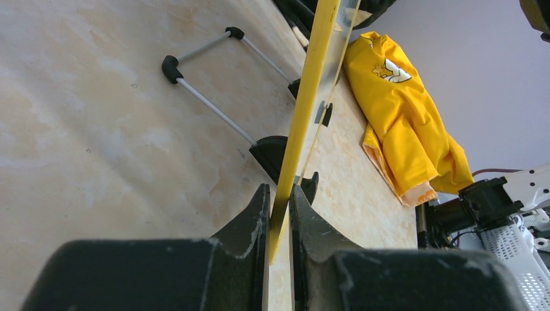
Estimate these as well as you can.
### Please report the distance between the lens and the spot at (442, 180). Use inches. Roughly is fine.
24 inches from the camera.

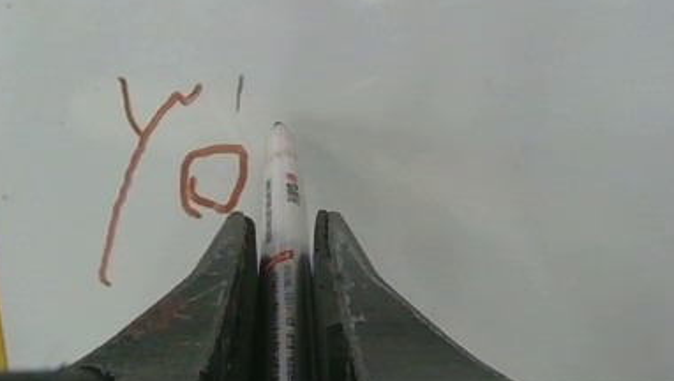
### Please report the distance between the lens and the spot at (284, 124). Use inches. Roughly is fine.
9 inches from the camera.

